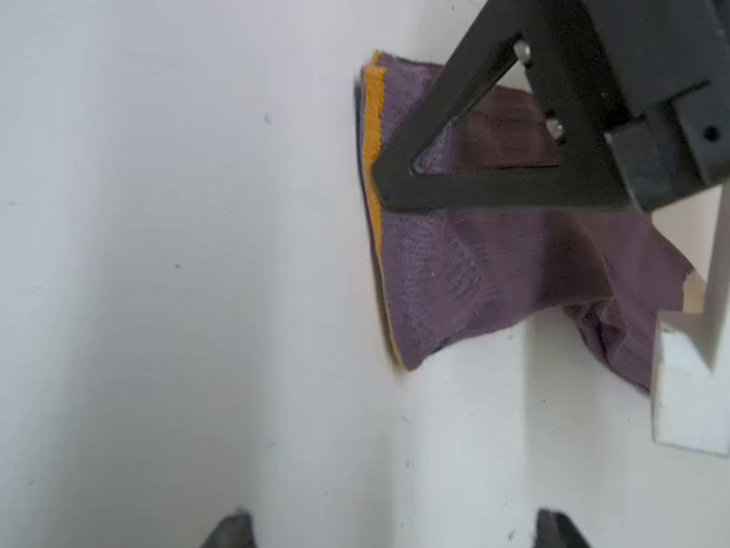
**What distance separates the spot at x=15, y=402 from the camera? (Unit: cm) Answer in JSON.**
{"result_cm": 13.8}

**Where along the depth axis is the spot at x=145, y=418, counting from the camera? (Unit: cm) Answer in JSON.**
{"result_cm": 15.6}

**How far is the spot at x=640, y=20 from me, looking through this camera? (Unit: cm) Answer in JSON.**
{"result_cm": 11.5}

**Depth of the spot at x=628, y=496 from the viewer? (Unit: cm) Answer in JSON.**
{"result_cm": 29.7}

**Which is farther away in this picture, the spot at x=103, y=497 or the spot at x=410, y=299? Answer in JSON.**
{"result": "spot at x=410, y=299"}

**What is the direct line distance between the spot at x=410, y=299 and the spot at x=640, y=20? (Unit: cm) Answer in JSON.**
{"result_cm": 11.4}

